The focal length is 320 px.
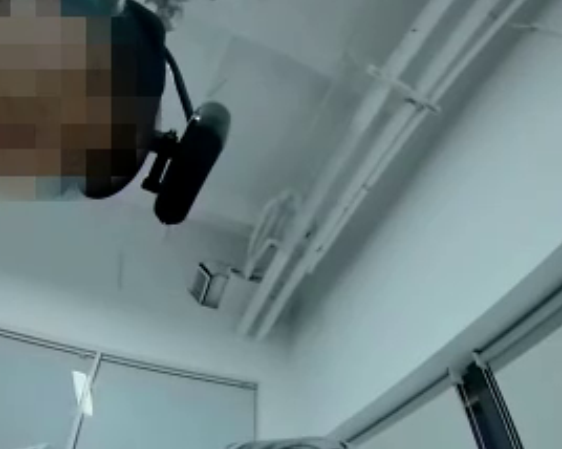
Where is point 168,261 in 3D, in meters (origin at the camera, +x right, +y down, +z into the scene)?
(-0.966, 0.280, 2.709)

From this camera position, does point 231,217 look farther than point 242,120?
Yes

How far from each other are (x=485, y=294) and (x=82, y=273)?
2.62 metres

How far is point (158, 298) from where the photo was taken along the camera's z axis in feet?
7.76

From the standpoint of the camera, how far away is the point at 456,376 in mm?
1074

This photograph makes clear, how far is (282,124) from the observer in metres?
2.37

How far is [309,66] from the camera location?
84.92 inches

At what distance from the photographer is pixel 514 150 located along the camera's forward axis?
1.13 metres

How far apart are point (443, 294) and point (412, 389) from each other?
45.0 cm

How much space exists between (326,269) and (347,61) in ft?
4.66

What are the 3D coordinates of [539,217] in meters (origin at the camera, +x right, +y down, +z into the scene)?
(0.845, -0.087, 0.899)

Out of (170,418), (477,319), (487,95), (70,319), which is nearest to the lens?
(477,319)

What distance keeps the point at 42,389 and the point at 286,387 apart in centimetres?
164.3

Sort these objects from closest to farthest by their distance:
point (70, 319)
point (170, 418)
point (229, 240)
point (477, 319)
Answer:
point (477, 319) → point (170, 418) → point (70, 319) → point (229, 240)

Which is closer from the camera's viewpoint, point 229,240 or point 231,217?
point 231,217

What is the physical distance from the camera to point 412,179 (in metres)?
1.74

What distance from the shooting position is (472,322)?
968mm

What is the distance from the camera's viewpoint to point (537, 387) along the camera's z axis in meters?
0.77

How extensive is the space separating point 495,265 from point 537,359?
369mm

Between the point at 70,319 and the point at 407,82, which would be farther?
the point at 70,319

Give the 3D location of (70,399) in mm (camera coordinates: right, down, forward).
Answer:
(-1299, 928, 1515)

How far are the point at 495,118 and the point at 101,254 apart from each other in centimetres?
277.5

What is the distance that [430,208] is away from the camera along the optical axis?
1472mm
